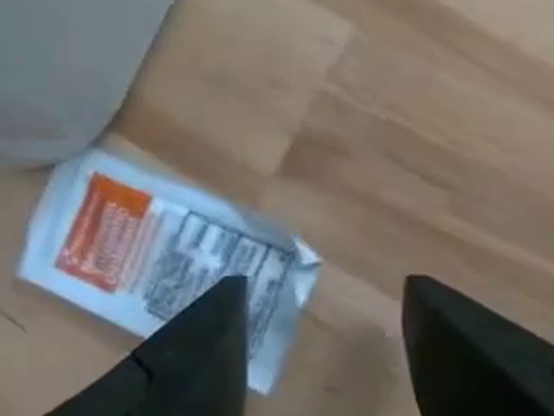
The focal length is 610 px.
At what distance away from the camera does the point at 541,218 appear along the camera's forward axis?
113 mm

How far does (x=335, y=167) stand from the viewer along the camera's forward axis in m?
0.121

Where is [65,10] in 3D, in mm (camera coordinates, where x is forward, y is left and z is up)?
(93, 33, 30)

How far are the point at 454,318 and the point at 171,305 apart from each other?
0.061 m

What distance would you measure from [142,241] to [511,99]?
78 mm

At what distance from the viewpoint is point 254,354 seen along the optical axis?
0.400 feet

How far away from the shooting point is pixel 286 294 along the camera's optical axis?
12.1 cm

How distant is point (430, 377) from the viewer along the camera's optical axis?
0.092 metres

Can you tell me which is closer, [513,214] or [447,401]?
[447,401]

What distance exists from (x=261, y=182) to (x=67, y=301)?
4.9 centimetres

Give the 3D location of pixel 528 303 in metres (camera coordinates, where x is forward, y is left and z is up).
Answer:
(0.113, -0.046, -0.017)

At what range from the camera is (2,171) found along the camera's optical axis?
0.445ft

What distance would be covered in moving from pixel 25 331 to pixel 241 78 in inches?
2.81

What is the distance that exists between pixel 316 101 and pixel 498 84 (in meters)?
0.035

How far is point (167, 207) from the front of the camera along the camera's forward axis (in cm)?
12.7

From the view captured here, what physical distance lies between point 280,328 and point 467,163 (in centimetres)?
4.8

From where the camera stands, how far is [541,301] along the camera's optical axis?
113 millimetres

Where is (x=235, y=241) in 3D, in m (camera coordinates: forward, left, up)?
(0.124, 0.008, -0.007)

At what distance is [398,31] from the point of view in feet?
0.393

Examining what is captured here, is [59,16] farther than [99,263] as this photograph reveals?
No
